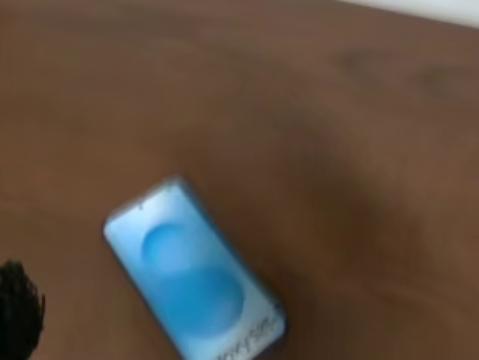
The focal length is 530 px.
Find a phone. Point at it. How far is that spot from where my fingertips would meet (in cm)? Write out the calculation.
Where the fingertips would meet: at (265, 312), depth ≈ 9.5 cm
Phone: at (218, 312), depth ≈ 37.9 cm
Ahead = object depth - fingertip depth = 37.9 - 9.5 = 28.4 cm
Right of the fingertips ≈ -3.7 cm
Down from the fingertips ≈ 10.0 cm
Total distance = sqrt(ahead^2 + right^2 + down^2) = sqrt(28.4^2 + (-3.7)^2 + 10.0^2) = 30.3 cm
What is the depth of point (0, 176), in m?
0.446
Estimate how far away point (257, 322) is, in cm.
37.6
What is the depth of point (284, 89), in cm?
52.2
